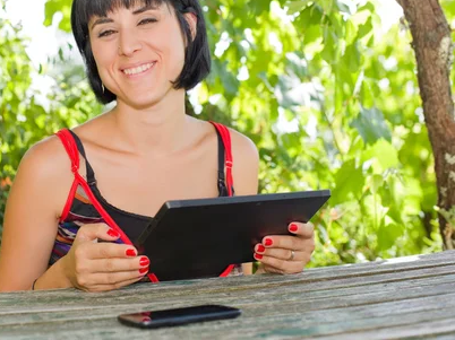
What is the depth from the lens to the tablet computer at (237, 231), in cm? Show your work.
Opposite edges: (141, 233), (309, 220)
Real size across the line of sight ≈ 31.0 cm
Apparent size = √((309 − 141)² + (233 − 220)²) = 169 px
Focal length ≈ 830 px
Depth = focal length × real size ÷ apparent size = 830 × 31.0 ÷ 169 = 152.2 cm
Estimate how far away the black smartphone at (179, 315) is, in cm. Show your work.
Opposite edges: (120, 323), (240, 310)
Real size across the line of sight ≈ 16.7 cm
Apparent size = √((240 − 120)² + (323 − 310)²) = 121 px
Depth = focal length × real size ÷ apparent size = 830 × 16.7 ÷ 121 = 114.6 cm
